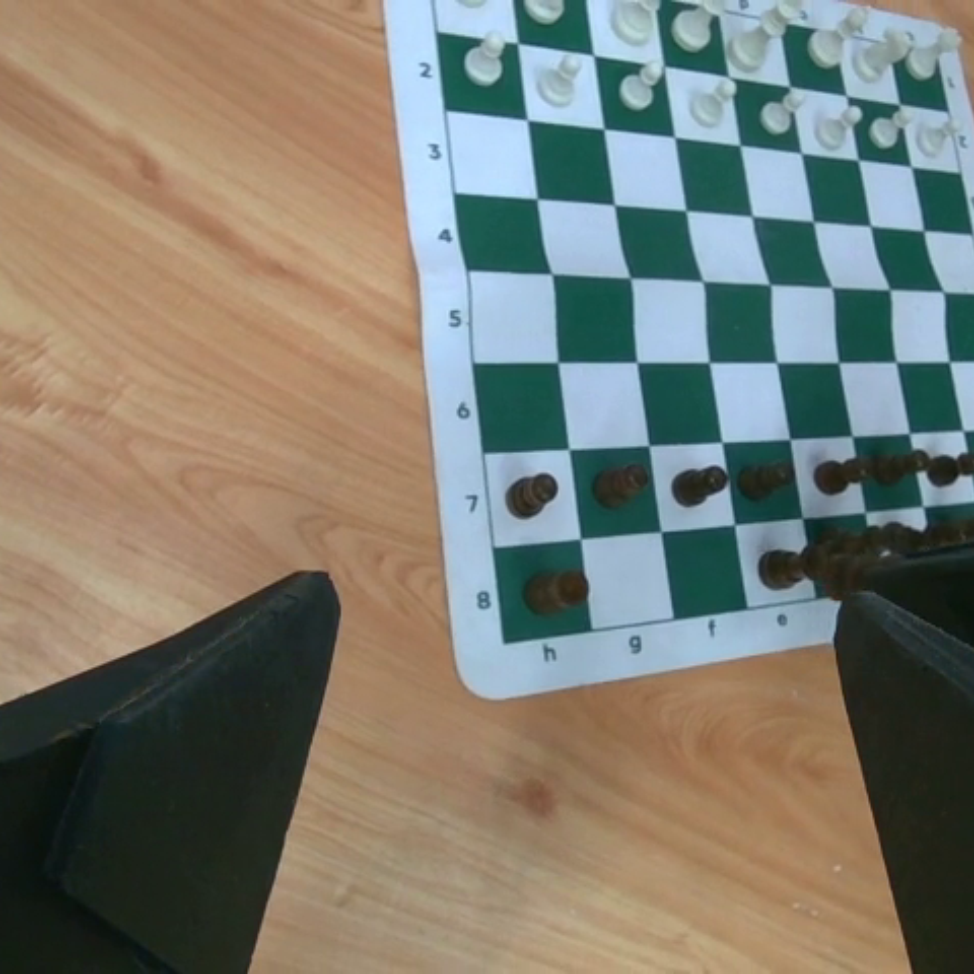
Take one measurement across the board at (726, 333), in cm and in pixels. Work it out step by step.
Physical span ≈ 28.6 cm
Endpoints: (697, 54), (760, 651)
Apparent span = √((760 − 697)² + (651 − 54)²) = 600 px
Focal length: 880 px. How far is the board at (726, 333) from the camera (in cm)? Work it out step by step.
Depth = focal length × physical span ÷ apparent span = 880 × 28.6 ÷ 600 = 41.9 cm
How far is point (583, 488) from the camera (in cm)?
35.8
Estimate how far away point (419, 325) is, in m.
0.344
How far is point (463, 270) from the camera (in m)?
0.354
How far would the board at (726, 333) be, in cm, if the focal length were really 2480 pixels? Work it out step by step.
Depth = focal length × physical span ÷ apparent span = 2480 × 28.6 ÷ 600 = 118.2 cm
